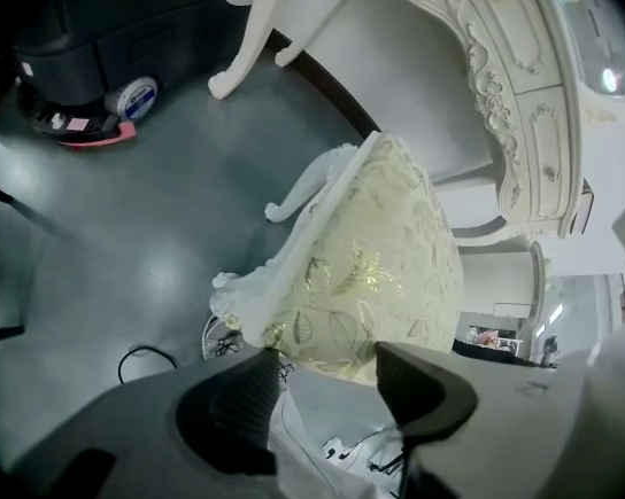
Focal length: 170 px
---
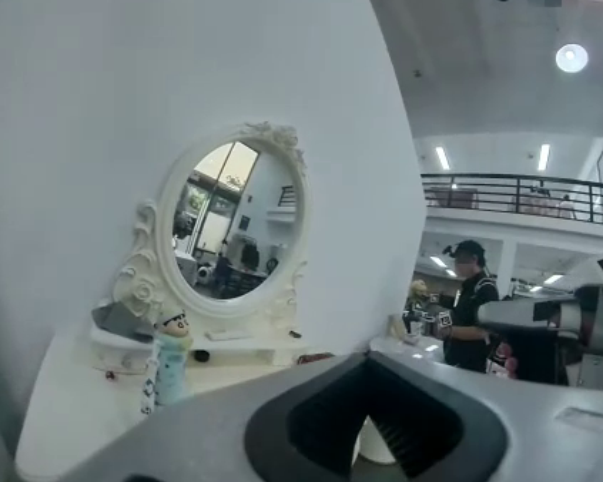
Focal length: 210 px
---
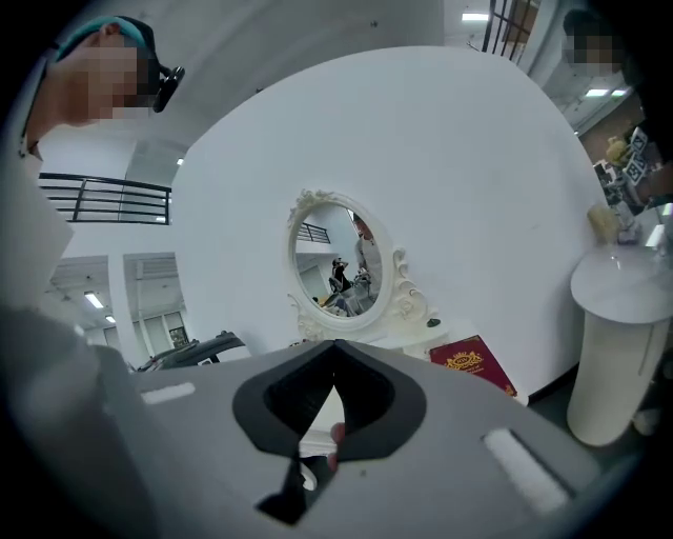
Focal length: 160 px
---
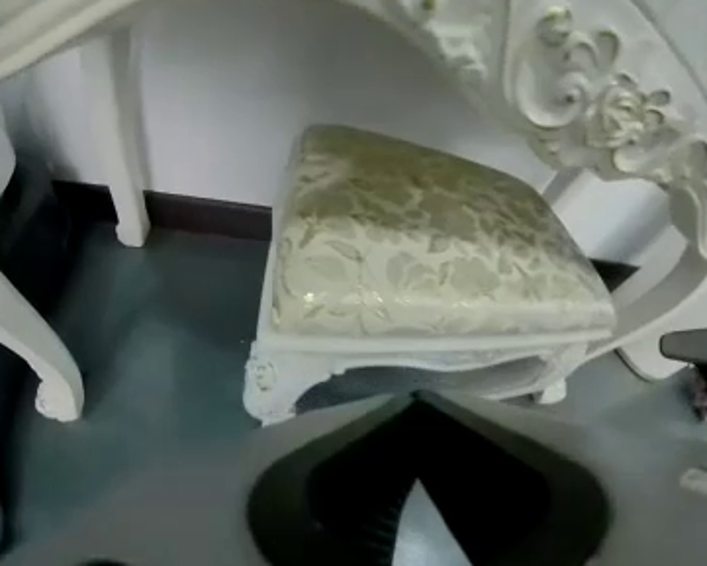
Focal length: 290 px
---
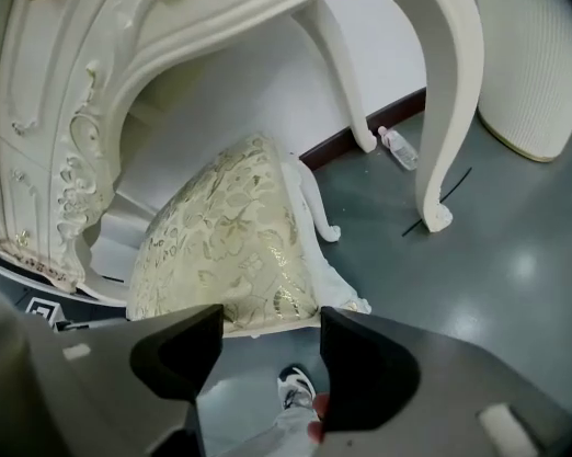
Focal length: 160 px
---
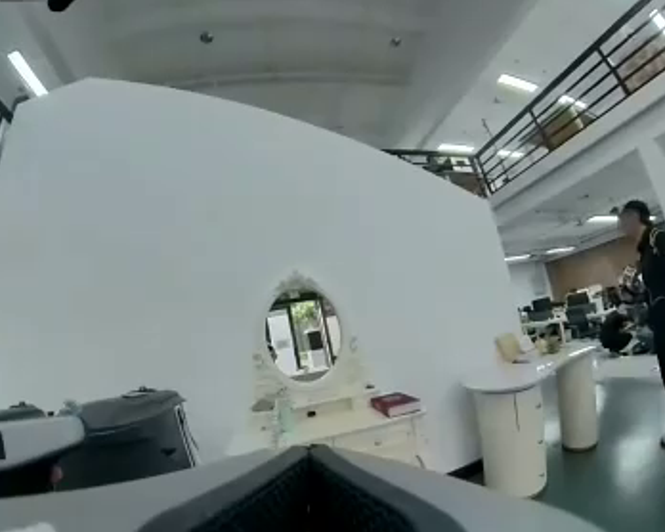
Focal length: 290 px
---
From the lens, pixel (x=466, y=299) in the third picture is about 54.8cm away.
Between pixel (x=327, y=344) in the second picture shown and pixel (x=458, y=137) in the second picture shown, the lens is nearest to pixel (x=327, y=344) in the second picture shown.
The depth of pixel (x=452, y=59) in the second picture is 312.6cm.
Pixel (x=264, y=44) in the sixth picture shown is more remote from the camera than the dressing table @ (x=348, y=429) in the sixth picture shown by 324.2cm.
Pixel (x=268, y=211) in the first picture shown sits 48.0cm from the camera.
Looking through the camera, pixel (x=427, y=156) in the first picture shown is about 73.4cm away.
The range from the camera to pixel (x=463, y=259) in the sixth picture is 220.8cm.
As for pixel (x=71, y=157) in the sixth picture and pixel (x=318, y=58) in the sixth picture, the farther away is pixel (x=318, y=58) in the sixth picture.
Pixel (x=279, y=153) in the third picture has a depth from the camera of 85.1cm.
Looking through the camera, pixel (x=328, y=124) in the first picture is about 67.3cm away.
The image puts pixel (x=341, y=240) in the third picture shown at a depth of 80.6cm.
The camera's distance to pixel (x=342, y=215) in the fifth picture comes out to 55.1cm.
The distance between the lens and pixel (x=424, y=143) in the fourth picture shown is 55.2cm.
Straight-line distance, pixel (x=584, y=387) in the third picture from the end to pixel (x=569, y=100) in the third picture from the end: 90.1cm.
